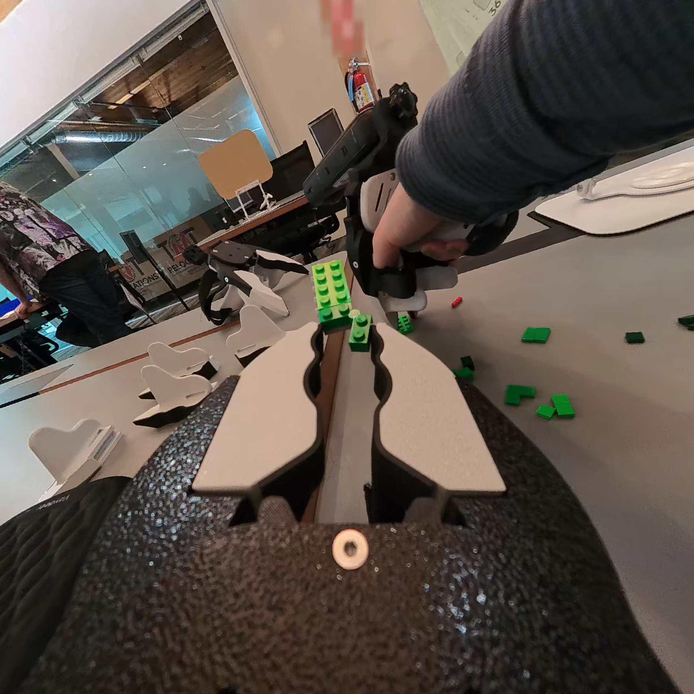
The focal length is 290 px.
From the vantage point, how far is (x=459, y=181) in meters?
0.148

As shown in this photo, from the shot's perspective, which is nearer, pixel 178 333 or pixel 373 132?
pixel 373 132

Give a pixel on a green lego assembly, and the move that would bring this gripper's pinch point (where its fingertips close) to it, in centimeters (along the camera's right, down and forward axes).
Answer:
(334, 300), offset (-0.6, -1.3, -0.6)

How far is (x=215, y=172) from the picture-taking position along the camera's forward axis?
156.0 cm

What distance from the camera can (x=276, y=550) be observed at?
0.049 metres

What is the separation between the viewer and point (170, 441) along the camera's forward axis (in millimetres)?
72

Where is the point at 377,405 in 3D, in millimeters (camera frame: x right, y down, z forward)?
(25, 48, 240)

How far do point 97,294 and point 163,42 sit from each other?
2.744 metres

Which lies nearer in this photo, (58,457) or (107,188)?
(58,457)

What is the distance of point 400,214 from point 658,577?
21.0 centimetres

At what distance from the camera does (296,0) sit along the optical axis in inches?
102.30

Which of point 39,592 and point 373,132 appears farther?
point 373,132

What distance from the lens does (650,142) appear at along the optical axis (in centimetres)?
11.5

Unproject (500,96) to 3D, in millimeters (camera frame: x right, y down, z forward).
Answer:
(62, -101, 117)

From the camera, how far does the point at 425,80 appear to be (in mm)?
2842

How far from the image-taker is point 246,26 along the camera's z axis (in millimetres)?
2716

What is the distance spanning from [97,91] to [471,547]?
4951 millimetres

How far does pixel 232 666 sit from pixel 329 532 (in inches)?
0.79
